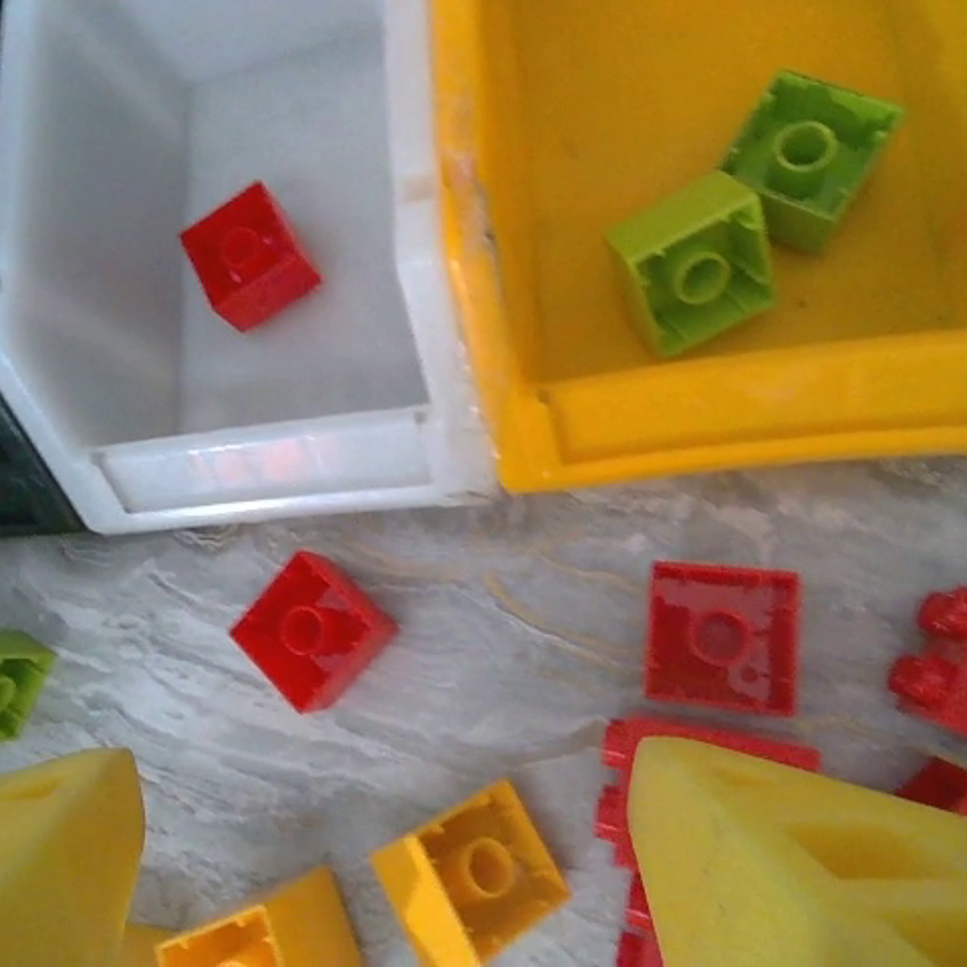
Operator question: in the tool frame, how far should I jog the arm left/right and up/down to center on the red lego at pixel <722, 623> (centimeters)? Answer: Right 7.8cm, down 3.3cm
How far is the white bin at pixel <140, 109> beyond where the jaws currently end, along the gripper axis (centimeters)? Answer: 20.8cm
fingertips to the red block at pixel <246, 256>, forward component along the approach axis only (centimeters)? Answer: 17.9cm
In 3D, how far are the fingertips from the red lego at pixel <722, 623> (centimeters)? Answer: 11.6cm
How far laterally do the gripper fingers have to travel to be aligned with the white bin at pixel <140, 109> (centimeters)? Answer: Left 7.6cm
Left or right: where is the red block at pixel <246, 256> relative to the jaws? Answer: Left
